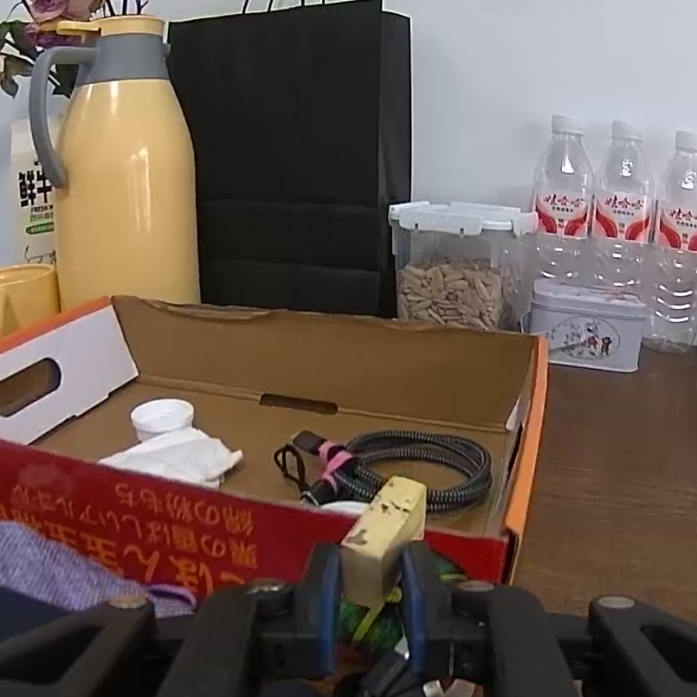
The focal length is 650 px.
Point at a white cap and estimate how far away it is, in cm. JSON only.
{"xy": [161, 420], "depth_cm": 39.0}
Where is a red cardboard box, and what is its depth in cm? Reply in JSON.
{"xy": [196, 506], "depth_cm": 22.0}
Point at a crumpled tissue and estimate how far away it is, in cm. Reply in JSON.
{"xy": [183, 455], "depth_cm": 35.5}
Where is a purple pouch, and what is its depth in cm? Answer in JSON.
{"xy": [22, 551], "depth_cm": 19.5}
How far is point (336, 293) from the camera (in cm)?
61.9
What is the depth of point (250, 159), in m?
0.604
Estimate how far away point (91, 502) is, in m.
0.236
